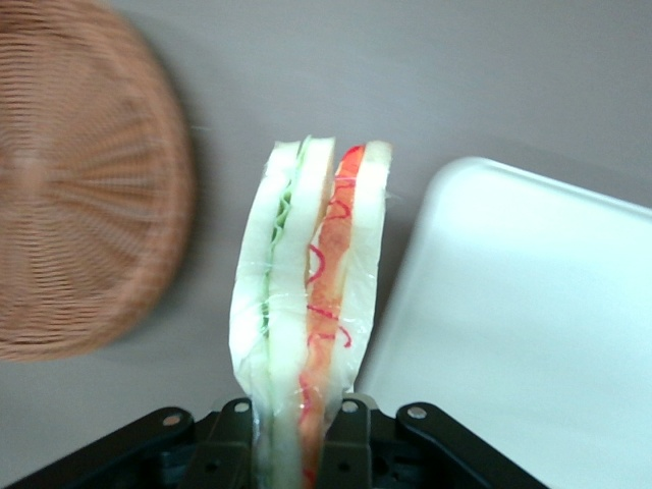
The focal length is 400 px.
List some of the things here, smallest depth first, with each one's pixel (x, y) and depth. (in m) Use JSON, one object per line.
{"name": "white tray", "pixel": [520, 308], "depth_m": 0.316}
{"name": "brown wicker basket", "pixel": [97, 180], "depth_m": 0.320}

